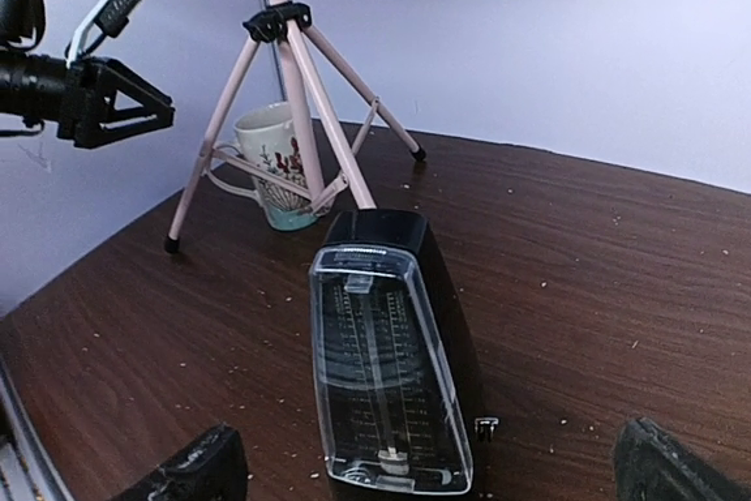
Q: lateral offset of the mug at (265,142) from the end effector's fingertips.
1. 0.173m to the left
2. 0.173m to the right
1.
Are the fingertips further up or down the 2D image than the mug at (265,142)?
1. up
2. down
2.
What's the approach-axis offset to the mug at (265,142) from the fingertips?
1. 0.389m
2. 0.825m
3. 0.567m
1.
